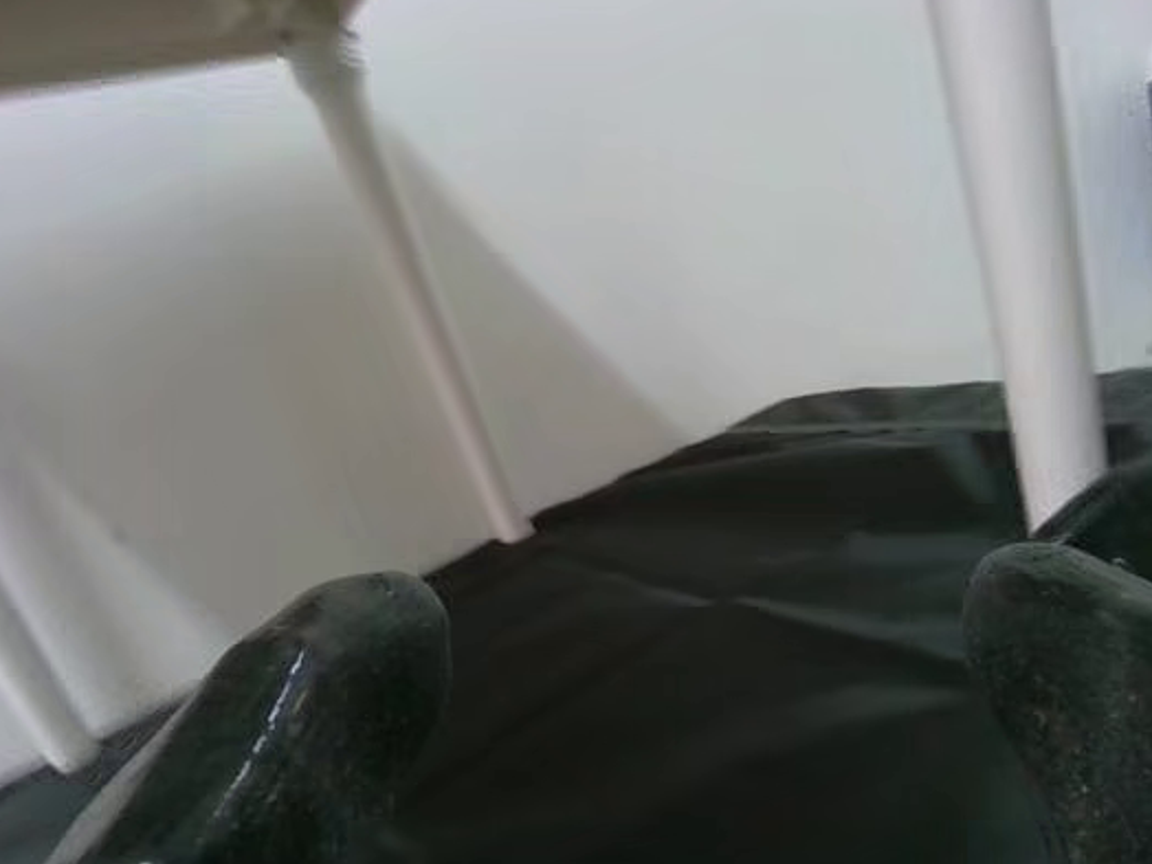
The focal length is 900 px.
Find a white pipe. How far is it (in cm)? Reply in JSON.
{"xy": [324, 58], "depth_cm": 57.9}
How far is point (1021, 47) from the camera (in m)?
0.283
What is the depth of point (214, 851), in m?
0.058
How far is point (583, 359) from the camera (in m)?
0.795
